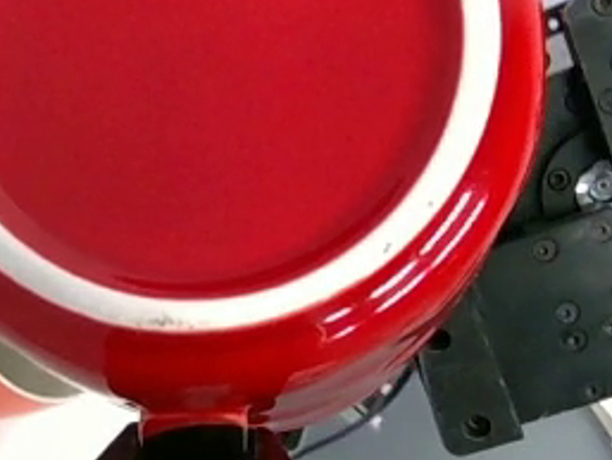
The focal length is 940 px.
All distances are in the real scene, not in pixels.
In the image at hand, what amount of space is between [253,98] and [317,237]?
0.79 inches

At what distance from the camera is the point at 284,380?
119mm

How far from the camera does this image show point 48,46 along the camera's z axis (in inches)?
4.90

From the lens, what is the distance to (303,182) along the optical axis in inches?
4.75

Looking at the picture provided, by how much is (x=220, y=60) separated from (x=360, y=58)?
0.060 ft

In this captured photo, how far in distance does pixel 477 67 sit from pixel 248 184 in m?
0.033

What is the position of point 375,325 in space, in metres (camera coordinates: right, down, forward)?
(0.009, 0.012, 0.118)

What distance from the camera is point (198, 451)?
0.405ft

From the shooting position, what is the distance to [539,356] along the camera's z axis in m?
0.247

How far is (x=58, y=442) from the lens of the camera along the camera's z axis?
496 millimetres

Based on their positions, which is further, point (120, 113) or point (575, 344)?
point (575, 344)

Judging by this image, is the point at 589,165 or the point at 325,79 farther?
the point at 589,165

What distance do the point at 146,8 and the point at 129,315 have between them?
4.1 cm

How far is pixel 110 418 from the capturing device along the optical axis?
52.6 centimetres

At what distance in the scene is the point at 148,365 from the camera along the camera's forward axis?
11.6cm

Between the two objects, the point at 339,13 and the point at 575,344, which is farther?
the point at 575,344

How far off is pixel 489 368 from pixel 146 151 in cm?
14.6

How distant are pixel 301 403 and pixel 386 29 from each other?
0.171ft

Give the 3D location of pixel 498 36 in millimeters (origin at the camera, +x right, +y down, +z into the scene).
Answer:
(24, -24, 124)

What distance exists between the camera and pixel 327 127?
122mm

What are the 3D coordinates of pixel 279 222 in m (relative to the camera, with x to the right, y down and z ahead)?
(-0.003, -0.001, 0.119)
